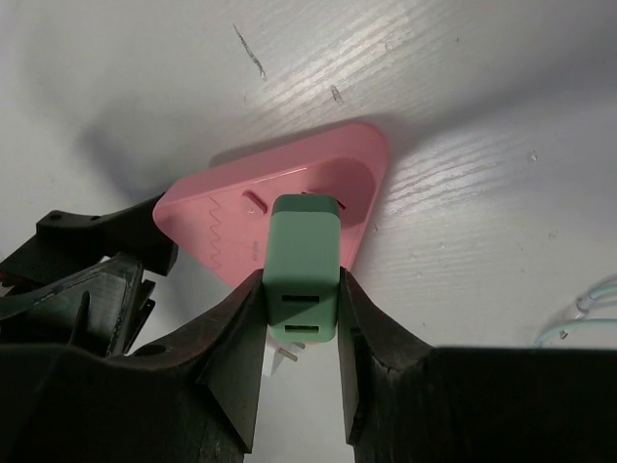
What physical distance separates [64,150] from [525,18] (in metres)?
0.337

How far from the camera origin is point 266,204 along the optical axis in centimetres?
18.3

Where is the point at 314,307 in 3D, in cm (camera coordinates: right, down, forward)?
(0.2, 2.0, 10.3)

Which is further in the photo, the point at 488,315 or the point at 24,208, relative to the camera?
the point at 24,208

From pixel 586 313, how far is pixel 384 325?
15.1cm

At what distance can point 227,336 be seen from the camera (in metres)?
0.084

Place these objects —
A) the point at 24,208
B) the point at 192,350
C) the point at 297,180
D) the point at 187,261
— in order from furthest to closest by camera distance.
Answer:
the point at 24,208, the point at 187,261, the point at 297,180, the point at 192,350

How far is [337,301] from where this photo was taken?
0.425 feet

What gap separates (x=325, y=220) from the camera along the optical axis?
0.139m

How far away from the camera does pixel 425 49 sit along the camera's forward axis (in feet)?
0.491

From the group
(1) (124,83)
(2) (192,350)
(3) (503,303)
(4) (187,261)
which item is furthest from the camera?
(4) (187,261)

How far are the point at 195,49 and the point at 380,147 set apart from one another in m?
0.112

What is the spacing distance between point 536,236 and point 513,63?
78 mm

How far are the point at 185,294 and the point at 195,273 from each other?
4.5cm

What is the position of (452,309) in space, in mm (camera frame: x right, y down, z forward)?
(84, 45, 221)

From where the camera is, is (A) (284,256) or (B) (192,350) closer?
(B) (192,350)

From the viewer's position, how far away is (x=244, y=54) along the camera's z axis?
189 millimetres

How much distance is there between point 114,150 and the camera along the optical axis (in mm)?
287

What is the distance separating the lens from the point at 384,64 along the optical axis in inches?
6.32

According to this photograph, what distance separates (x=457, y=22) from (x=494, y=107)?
3.5 centimetres

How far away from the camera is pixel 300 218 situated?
13.9cm

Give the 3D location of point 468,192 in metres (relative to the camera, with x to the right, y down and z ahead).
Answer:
(0.074, -0.018, 0.175)

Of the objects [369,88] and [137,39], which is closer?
[369,88]
